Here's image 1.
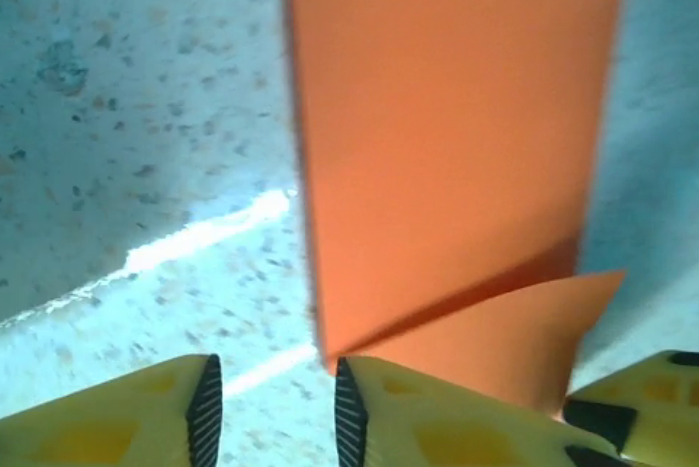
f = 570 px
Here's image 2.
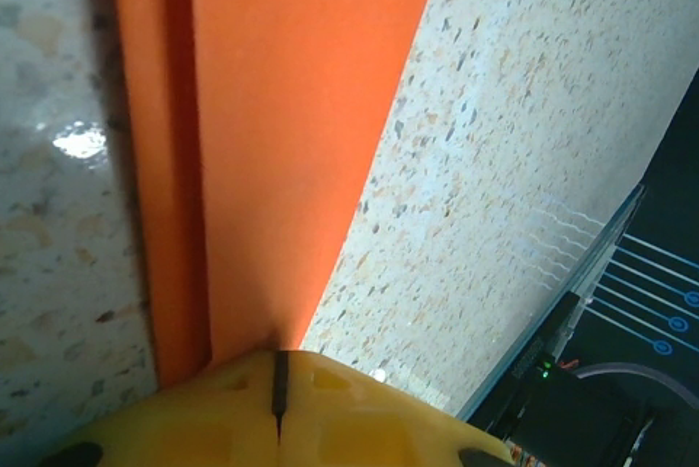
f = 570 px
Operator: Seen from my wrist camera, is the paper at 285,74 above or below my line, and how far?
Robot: 5.4 centimeters up
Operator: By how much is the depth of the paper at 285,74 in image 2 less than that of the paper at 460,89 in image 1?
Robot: 7.0 centimeters
